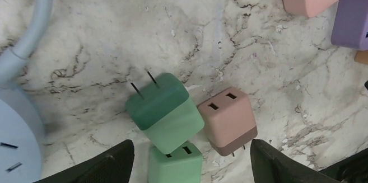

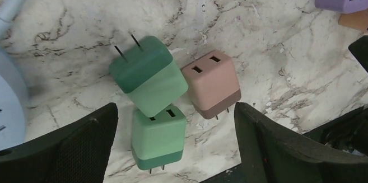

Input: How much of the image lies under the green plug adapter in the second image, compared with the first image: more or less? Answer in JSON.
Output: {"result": "more"}
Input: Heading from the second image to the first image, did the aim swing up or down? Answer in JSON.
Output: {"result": "up"}
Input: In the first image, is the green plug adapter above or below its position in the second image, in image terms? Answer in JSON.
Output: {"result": "below"}
